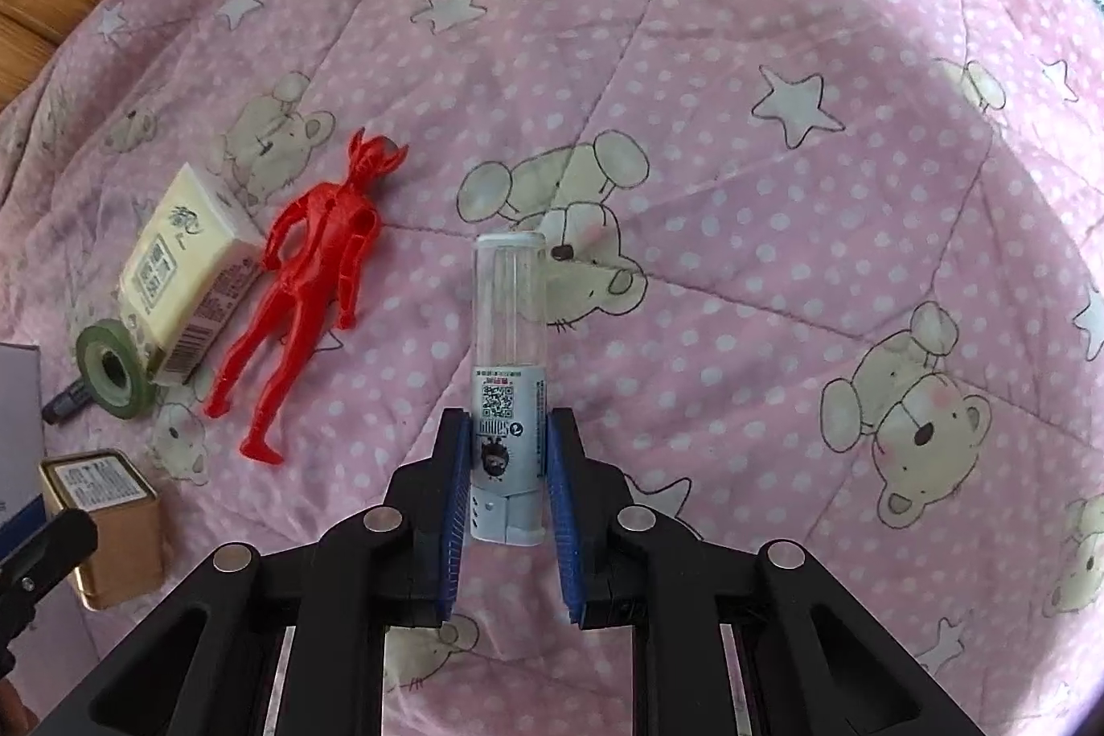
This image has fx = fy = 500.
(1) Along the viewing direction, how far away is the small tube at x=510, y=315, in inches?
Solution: 5.0 inches
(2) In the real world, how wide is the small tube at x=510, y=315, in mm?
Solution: 18 millimeters
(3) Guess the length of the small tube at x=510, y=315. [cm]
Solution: 8.2 centimeters
